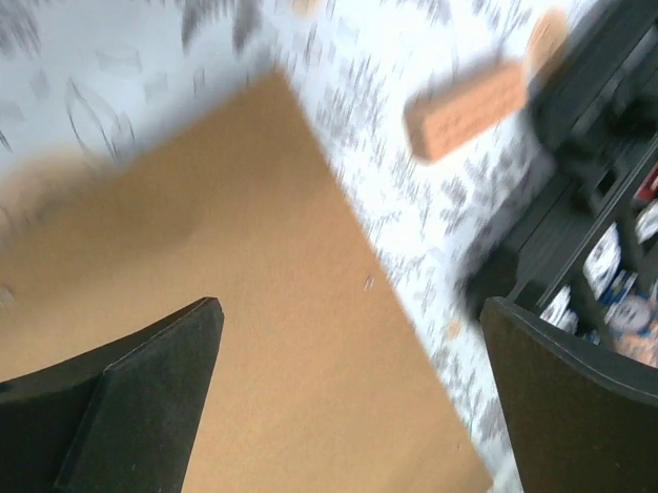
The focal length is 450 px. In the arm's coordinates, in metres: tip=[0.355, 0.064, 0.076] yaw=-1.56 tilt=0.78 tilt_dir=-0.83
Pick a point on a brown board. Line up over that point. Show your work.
Brown board: at (223, 222)
Spot straight below the gripper: (268, 244)
Gap right in the image ≈ -0.019 m
Gap up in the image ≈ 0.013 m
Image right, in the arm's axes = (cos(yaw), sin(yaw)) = (cos(-1.56), sin(-1.56)) = (0.011, -1.000)
Image up, in the arm's axes = (-sin(yaw), cos(yaw)) = (1.000, 0.011)
Move = gap right × image right + gap up × image up = -0.019 × (0.011, -1.000) + 0.013 × (1.000, 0.011) = (0.013, 0.019) m
Target = tip + move = (0.355, 0.064) + (0.013, 0.019) = (0.368, 0.083) m
Distance to move = √(0.013² + 0.019²) = 0.023 m
Lined up to begin with (within 0.02 m)? 0.023 ≥ 0.02, so no
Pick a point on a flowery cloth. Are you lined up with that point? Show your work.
Flowery cloth: at (65, 75)
Spot straight below the gripper: (268, 244)
Gap right in the image ≈ -0.063 m
Gap up in the image ≈ 0.070 m
Image right, in the arm's axes = (cos(yaw), sin(yaw)) = (cos(-1.56), sin(-1.56)) = (0.011, -1.000)
Image up, in the arm's axes = (-sin(yaw), cos(yaw)) = (1.000, 0.011)
Move = gap right × image right + gap up × image up = -0.063 × (0.011, -1.000) + 0.070 × (1.000, 0.011) = (0.069, 0.064) m
Target = tip + move = (0.355, 0.064) + (0.069, 0.064) = (0.424, 0.128) m
Distance to move = √(0.069² + 0.064²) = 0.094 m
Lined up (within 0.02 m)? 0.094 ≥ 0.02, so no
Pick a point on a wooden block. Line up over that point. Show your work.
Wooden block: at (446, 120)
Spot straight below the gripper: (268, 244)
Gap right in the image ≈ 0.090 m
Gap up in the image ≈ 0.048 m
Image right, in the arm's axes = (cos(yaw), sin(yaw)) = (cos(-1.56), sin(-1.56)) = (0.011, -1.000)
Image up, in the arm's axes = (-sin(yaw), cos(yaw)) = (1.000, 0.011)
Move = gap right × image right + gap up × image up = 0.090 × (0.011, -1.000) + 0.048 × (1.000, 0.011) = (0.049, -0.089) m
Target = tip + move = (0.355, 0.064) + (0.049, -0.089) = (0.404, -0.025) m
Distance to move = √(0.049² + (-0.089)²) = 0.102 m
Lined up to begin with (within 0.02 m)? 0.102 ≥ 0.02, so no
